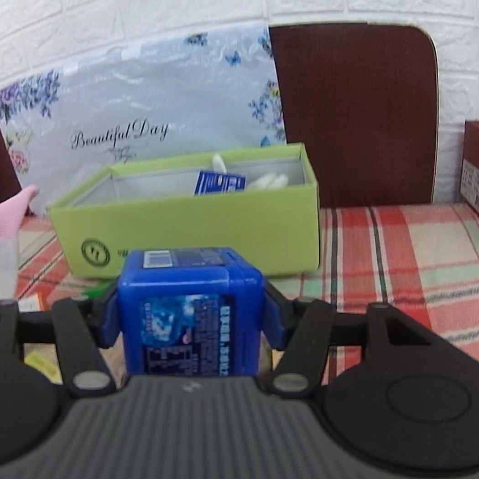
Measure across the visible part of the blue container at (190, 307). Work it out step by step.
Real size ≈ 4.7 cm
Edge pixels: (119, 312), (262, 312)
Size in pixels = 262 − 119 = 143 px
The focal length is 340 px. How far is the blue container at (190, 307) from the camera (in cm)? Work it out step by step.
Distance from the camera = focal length × real size ÷ size in pixels = 340 × 4.7 ÷ 143 = 11.2 cm
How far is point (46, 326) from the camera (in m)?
0.085
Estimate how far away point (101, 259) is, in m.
0.357
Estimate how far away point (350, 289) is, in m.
0.294
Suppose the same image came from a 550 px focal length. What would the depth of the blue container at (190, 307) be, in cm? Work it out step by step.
Distance from the camera = focal length × real size ÷ size in pixels = 550 × 4.7 ÷ 143 = 18.1 cm
